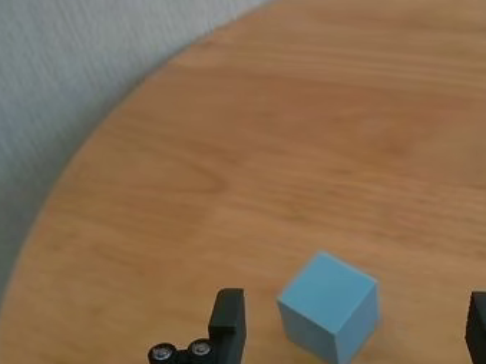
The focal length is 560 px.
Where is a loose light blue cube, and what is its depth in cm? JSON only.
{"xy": [330, 307], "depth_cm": 22.3}
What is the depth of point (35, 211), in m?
0.42
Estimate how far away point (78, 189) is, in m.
0.34
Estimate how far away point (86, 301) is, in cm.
27.4
